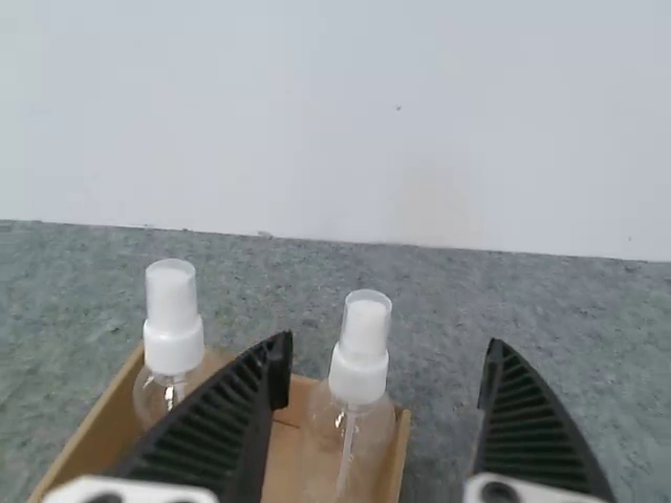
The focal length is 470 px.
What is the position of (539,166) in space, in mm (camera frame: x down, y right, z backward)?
(-93, 209, -508)

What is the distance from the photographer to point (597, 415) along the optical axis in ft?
1.302

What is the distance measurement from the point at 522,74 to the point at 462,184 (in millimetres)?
126

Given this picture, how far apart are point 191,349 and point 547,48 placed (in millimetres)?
407

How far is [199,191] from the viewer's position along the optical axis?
20.86 inches

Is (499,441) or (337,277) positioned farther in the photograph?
(337,277)

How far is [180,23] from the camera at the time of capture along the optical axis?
42.7cm

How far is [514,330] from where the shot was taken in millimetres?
458

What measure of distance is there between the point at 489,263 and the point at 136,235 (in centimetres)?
39.6

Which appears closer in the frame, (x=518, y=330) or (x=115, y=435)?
(x=115, y=435)

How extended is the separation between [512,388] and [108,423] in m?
0.259

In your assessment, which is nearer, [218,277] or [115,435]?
[115,435]

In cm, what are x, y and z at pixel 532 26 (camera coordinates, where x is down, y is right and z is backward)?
(-20.2, 16.8, -42.5)

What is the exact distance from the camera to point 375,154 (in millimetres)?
504

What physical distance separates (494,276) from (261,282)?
251 millimetres

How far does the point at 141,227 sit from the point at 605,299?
521 millimetres

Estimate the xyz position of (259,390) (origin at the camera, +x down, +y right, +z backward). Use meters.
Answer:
(0.032, -0.019, -0.108)

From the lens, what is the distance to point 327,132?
48.9 centimetres

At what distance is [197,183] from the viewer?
52.4 centimetres

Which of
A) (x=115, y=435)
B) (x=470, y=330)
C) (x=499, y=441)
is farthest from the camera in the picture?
(x=470, y=330)

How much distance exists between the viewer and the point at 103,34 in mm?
432

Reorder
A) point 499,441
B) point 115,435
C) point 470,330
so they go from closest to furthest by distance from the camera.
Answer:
point 499,441 → point 115,435 → point 470,330

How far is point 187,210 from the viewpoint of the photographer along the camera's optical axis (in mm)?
546
